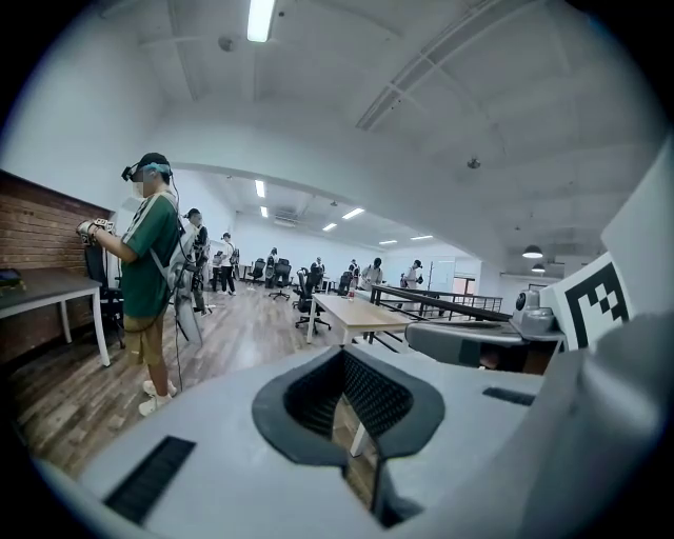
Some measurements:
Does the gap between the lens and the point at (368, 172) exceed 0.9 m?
yes

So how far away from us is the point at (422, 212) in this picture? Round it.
2.6 m

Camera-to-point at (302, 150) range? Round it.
1.8 m

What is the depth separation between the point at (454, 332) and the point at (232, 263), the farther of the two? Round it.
3.6 m

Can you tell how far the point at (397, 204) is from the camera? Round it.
2.4 m

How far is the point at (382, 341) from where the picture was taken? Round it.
2.1 m

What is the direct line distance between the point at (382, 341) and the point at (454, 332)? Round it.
2.3 m

